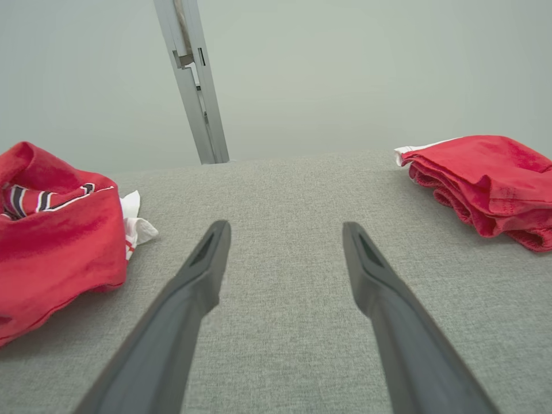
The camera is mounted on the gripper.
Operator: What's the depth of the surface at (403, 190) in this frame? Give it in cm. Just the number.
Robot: 30.6
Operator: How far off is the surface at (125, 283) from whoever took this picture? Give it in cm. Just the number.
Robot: 23.1
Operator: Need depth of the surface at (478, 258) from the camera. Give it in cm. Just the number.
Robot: 22.2
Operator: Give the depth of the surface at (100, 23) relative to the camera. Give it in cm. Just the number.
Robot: 55.9
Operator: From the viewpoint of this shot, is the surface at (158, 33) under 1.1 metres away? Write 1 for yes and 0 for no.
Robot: 1
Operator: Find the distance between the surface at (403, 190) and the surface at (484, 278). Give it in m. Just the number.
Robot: 0.123
